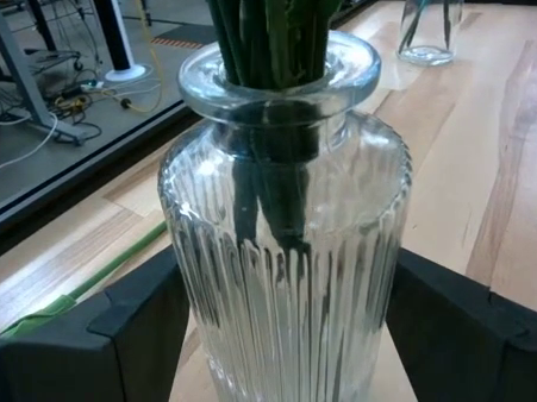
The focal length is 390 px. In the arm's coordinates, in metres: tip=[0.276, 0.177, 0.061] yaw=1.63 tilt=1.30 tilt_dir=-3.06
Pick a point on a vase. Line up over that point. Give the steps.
Vase: at (432, 7)
Spot straight below the gripper: (294, 388)
Gap right in the picture ≈ 0.172 m
Gap up in the picture ≈ 0.337 m
Picture right, in the arm's axes = (cos(yaw), sin(yaw)) = (cos(1.63), sin(1.63)) = (-0.059, 0.998)
Picture up, in the arm's axes = (-sin(yaw), cos(yaw)) = (-0.998, -0.059)
Move = gap right × picture right + gap up × picture up = 0.172 × (-0.059, 0.998) + 0.337 × (-0.998, -0.059) = (-0.346, 0.152) m
Goal = tip + move = (0.276, 0.177) + (-0.346, 0.152) = (-0.070, 0.329) m
Length of the move = √((-0.346)² + 0.152²) = 0.378 m
Lined up already (within 0.02 m)? 0.378 ≥ 0.02, so no
